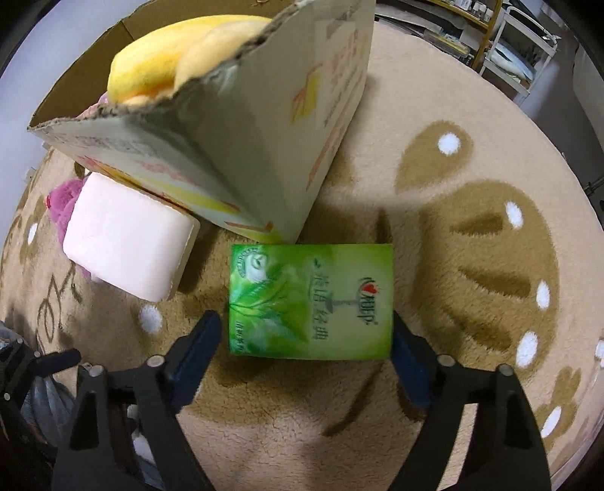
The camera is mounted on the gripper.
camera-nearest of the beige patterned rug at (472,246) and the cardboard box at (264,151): cardboard box
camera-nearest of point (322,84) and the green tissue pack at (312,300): point (322,84)
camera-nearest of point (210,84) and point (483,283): point (210,84)
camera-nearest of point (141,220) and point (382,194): point (141,220)
